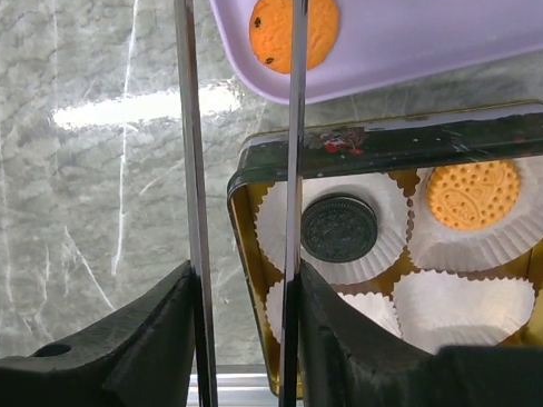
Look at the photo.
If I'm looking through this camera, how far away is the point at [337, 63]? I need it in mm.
Somewhere near 221 mm.

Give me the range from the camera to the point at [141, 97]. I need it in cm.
Looks like 24.2 cm.

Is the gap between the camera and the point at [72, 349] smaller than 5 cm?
no

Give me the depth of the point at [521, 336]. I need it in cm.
Somewhere near 29.6 cm.

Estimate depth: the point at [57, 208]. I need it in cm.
The point at [57, 208] sits about 28.6 cm away.

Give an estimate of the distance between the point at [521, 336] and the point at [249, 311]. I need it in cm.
Close to 18.9 cm.

